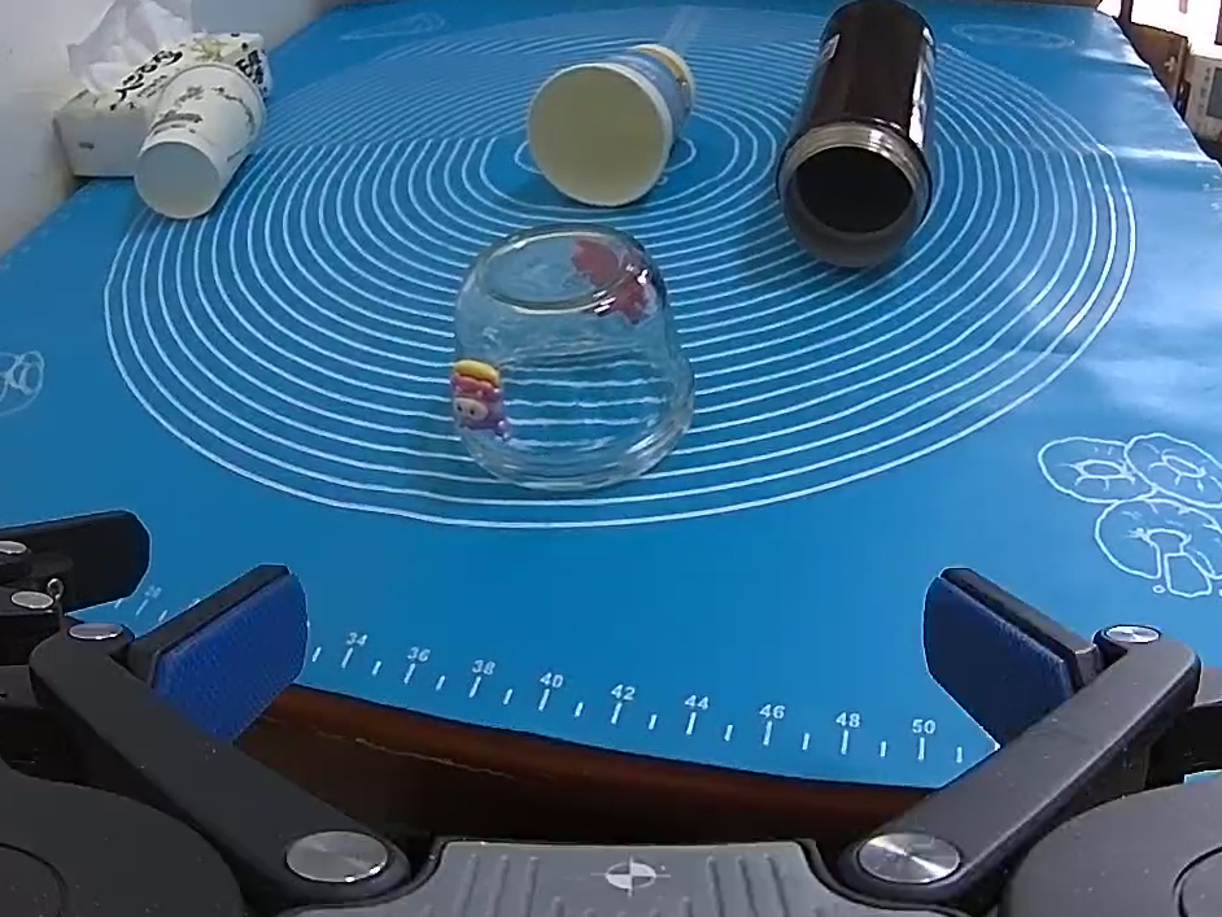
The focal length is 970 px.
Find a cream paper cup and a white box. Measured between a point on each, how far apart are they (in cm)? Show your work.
Cream paper cup: pixel (602, 122), depth ≈ 44.2 cm
White box: pixel (104, 129), depth ≈ 53.3 cm
Difference in the image plane ≈ 32.0 cm
Depth difference = 53.3 - 44.2 = 9.1 cm
Straight-line distance = sqrt(difference in the image plane^2 + depth difference^2) = sqrt(32.0^2 + 9.1^2) = 33.3 cm
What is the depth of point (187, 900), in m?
0.049
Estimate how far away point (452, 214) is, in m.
0.470
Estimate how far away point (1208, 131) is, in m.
0.790
